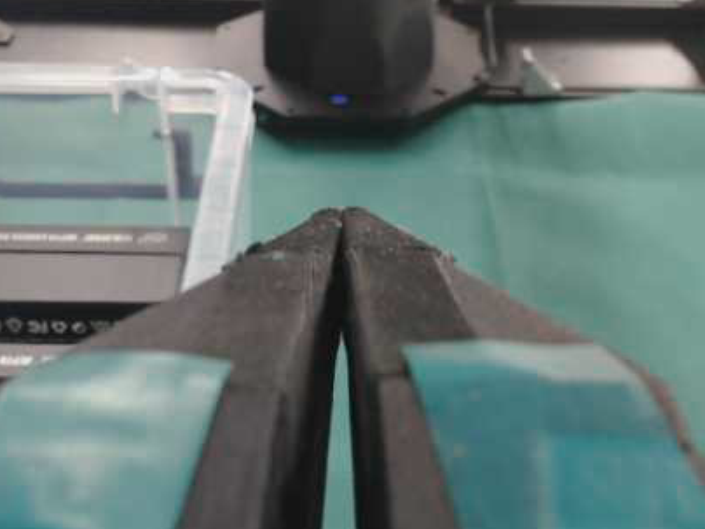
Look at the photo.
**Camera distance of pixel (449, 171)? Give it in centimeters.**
64.9 cm.

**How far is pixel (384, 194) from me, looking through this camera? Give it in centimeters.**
62.8 cm.

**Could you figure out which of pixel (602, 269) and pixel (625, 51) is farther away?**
Pixel (625, 51).

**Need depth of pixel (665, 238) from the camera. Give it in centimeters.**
60.6 cm.

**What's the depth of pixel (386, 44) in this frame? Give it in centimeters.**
67.2 cm.

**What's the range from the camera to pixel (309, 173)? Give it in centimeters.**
64.2 cm.

